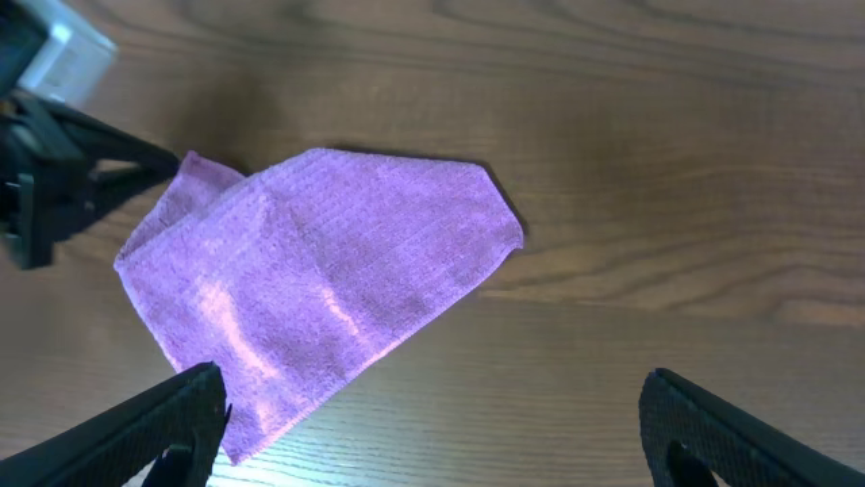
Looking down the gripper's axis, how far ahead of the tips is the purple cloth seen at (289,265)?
About 21.6 cm
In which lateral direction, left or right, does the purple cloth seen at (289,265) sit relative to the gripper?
Left
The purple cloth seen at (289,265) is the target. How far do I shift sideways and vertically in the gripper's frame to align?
Left by 10.4 cm / down by 8.0 cm
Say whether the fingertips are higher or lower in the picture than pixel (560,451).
Higher
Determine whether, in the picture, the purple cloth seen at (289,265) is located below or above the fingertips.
Above
